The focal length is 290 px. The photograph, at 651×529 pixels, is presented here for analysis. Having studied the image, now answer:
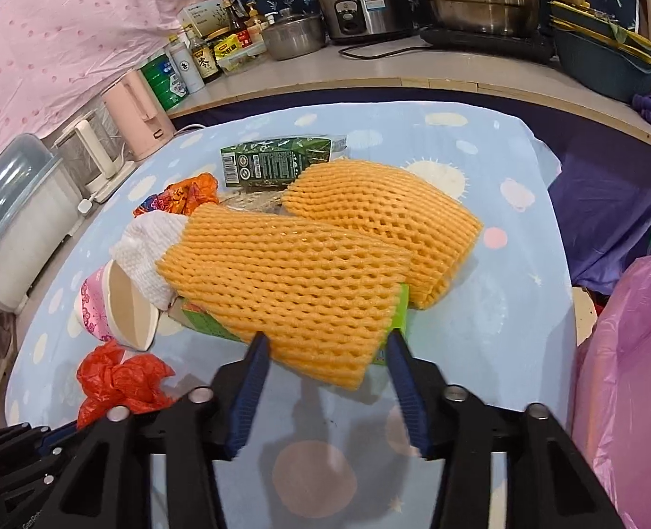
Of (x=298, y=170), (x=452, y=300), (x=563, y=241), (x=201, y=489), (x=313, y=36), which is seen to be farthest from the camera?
(x=313, y=36)

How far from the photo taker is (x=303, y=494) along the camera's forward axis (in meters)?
0.123

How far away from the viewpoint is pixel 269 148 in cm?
25.3

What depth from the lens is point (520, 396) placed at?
12.7 cm

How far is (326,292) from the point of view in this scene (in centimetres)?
12.9

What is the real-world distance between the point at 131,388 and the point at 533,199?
1.084 ft

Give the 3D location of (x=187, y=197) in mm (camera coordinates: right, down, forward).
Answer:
(-108, -53, 207)

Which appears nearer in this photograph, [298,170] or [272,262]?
[272,262]

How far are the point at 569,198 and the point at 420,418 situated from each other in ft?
1.964

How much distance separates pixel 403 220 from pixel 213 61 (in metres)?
1.021

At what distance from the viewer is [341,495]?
120mm

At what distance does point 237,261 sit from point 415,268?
3.78 inches

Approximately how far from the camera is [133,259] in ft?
0.645

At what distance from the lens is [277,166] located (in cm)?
25.8

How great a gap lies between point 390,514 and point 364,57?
0.655 metres

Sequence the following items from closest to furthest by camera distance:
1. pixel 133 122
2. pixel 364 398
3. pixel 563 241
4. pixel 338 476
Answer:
pixel 338 476 < pixel 364 398 < pixel 563 241 < pixel 133 122

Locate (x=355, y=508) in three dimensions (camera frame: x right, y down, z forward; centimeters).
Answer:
(1.6, 12.8, 11.3)

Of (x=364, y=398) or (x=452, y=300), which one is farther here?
(x=452, y=300)

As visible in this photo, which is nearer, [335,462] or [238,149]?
[335,462]

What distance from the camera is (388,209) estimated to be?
6.37 inches

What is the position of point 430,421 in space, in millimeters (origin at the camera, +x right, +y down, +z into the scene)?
(28, 43, 68)

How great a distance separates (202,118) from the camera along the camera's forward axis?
2.094ft

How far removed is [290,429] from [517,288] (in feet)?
0.558
